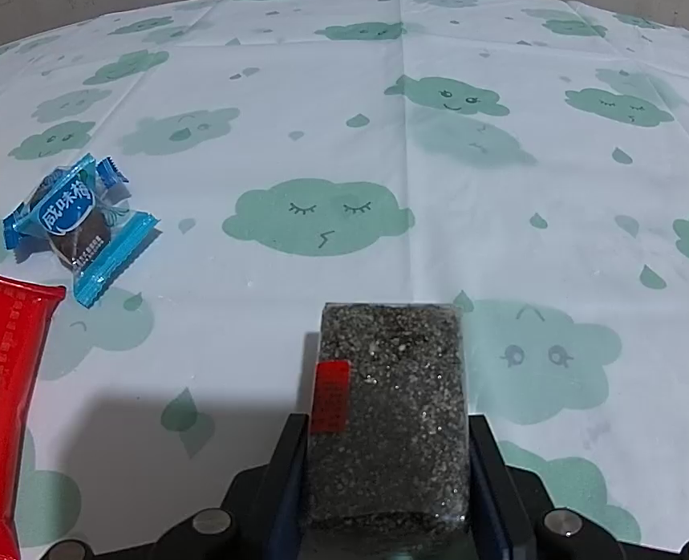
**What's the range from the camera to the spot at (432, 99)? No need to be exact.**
about 0.25 m

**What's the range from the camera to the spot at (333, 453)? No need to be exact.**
about 0.10 m

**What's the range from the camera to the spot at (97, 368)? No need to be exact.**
about 0.15 m

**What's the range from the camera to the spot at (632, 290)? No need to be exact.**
about 0.16 m

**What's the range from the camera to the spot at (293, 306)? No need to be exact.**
about 0.16 m

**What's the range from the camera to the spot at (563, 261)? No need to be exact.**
about 0.17 m

